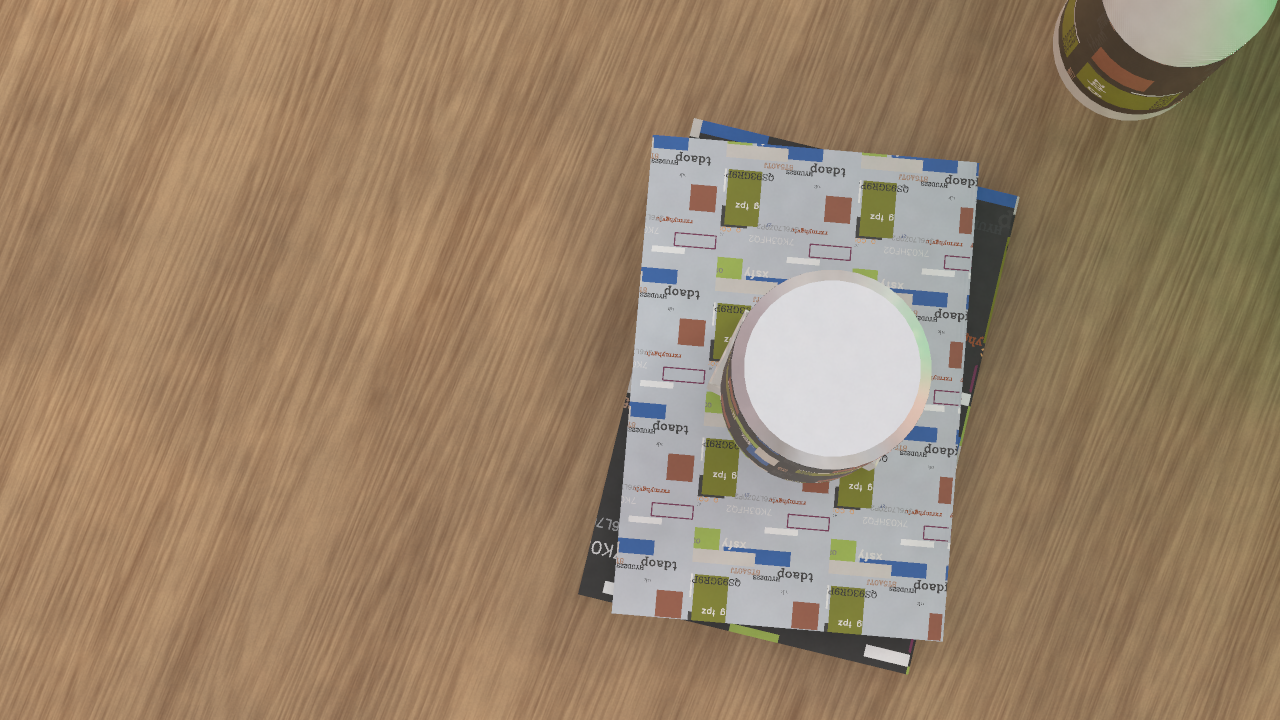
The vector from pixel (670, 141) to the can seen at (825, 376) has a length of 190 mm.
The vector from pixel (301, 665) to the book seen at (682, 446) has a length of 173 mm.
The vector from pixel (947, 165) to pixel (1111, 20) has a length of 104 mm.
The vector from pixel (934, 484) to pixel (879, 643) has a length of 64 mm.
From where the picture was taken, the book seen at (682, 446) is about 1071 mm away.
Of pixel (879, 643) and the can seen at (825, 376), the more remote from the camera is pixel (879, 643).
Pixel (670, 141) has a depth from the camera of 1080 mm.
